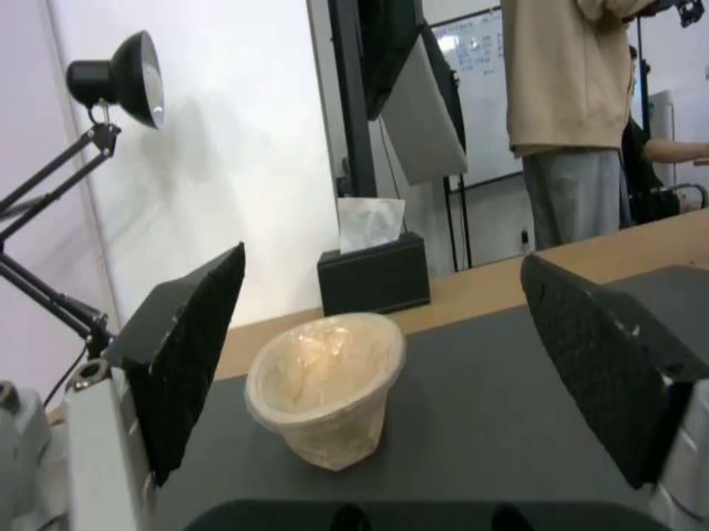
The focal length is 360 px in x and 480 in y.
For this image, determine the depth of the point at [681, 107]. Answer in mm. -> 2923 millimeters or so.
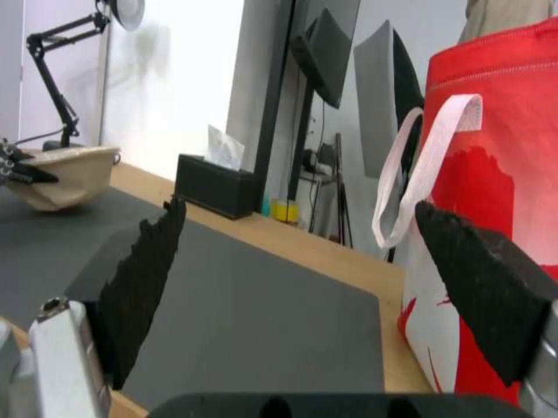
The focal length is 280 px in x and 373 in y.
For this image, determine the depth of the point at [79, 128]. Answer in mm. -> 1066 millimeters or so.
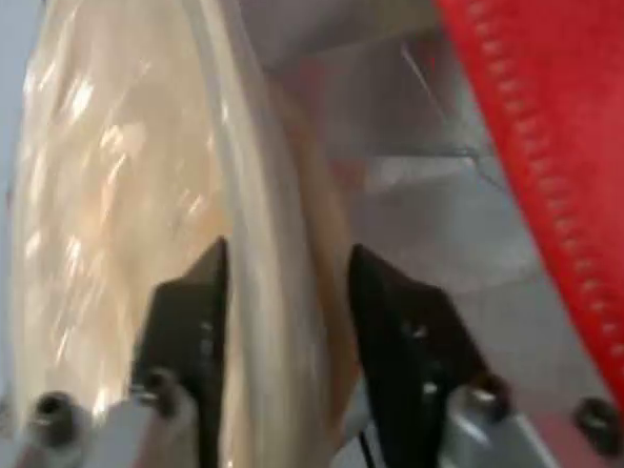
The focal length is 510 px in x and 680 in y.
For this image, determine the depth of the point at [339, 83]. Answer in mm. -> 372 millimeters or so.
